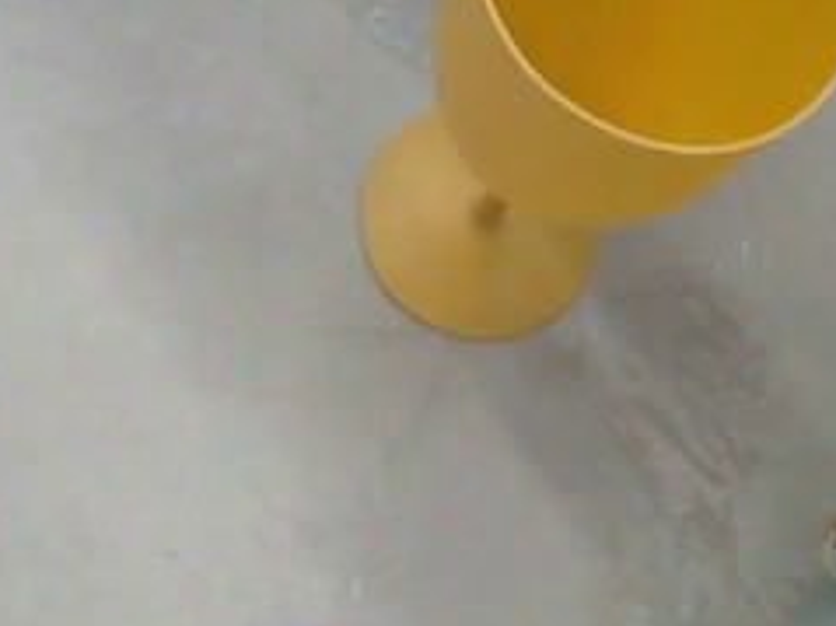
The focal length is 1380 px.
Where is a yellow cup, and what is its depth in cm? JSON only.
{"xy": [648, 12], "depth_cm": 32.9}
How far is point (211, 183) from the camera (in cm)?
40.4
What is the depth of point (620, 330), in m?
0.435
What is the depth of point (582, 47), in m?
0.344
